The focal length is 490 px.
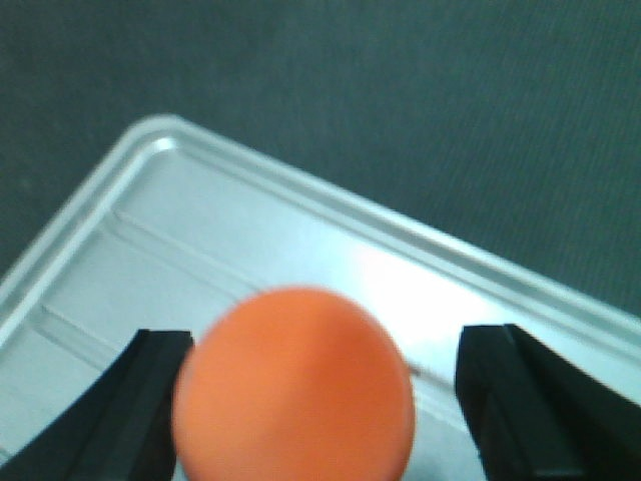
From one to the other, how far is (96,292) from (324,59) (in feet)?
0.471

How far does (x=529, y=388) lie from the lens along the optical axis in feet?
0.292

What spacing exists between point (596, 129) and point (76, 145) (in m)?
0.225

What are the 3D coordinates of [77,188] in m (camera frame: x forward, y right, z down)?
(0.209, -0.102, -0.015)

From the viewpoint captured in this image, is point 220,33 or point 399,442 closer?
point 399,442

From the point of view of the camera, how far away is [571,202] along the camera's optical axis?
0.198 m

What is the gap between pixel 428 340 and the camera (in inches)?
6.94

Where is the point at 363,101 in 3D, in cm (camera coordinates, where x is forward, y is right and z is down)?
(22.5, 2.0, -5.5)

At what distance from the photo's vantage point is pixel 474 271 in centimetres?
18.4

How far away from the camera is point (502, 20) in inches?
9.63

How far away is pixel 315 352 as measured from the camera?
0.324ft

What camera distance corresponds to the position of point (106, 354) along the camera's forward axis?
179 mm

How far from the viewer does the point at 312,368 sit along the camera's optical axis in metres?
0.097

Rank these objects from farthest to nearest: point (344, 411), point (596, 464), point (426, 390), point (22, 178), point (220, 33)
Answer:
1. point (220, 33)
2. point (22, 178)
3. point (426, 390)
4. point (344, 411)
5. point (596, 464)

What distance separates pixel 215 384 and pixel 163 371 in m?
0.010

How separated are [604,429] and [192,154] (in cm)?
18.1

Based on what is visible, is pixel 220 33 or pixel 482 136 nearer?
pixel 482 136

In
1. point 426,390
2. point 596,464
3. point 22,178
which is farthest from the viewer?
point 22,178

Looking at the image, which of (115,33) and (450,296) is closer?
(450,296)

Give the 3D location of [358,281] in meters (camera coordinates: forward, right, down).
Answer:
(0.187, 0.015, 0.022)

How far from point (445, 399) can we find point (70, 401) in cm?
12.8

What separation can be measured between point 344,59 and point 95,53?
120 millimetres

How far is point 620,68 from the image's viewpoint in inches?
8.93
